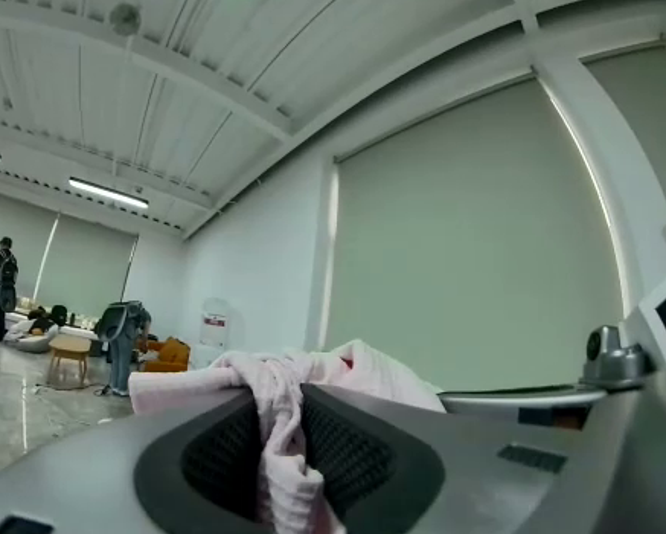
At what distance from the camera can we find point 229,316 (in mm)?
2027

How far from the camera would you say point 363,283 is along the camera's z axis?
1.438 meters

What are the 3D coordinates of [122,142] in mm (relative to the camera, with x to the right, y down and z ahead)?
(-2316, -1492, 1781)

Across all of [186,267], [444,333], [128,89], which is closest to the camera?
[444,333]

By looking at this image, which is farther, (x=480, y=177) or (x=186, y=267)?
(x=186, y=267)

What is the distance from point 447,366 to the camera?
100.1 cm

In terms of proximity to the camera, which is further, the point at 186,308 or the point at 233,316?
the point at 186,308

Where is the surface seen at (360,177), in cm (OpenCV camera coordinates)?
(21.7, -66.3, 169.7)

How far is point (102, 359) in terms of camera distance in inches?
102.65

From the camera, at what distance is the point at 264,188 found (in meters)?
2.365

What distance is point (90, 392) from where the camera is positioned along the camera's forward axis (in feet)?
4.782

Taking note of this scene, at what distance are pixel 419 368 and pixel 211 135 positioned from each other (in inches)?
102.30

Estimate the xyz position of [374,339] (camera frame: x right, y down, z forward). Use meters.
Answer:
(0.238, 0.402, 1.281)

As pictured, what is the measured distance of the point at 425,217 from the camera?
128.6 cm

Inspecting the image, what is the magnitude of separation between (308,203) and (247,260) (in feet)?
2.911

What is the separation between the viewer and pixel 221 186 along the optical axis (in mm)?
2841

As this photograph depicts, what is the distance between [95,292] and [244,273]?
3487 millimetres

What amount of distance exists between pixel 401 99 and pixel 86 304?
5.357m

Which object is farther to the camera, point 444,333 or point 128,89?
point 128,89

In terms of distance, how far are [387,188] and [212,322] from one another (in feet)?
6.016

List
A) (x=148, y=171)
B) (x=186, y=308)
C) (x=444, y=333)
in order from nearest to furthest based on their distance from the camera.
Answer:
1. (x=444, y=333)
2. (x=148, y=171)
3. (x=186, y=308)

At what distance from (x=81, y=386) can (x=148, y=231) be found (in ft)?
9.413

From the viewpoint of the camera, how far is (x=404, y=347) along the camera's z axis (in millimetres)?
1163
